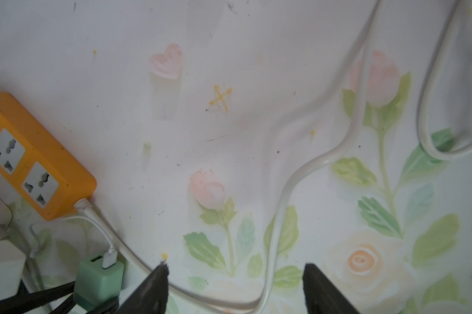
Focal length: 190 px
### From the gripper's perspective, how far above or below its aim is the orange power strip (cm)?
Go 1.8 cm up.

### In the gripper's camera frame: up or down to point at the green adapter?
Nudge it down.

### In which direction and by how much should the end effector translate sideways to align with the orange power strip (cm)?
Something like 23.6 cm to the left.

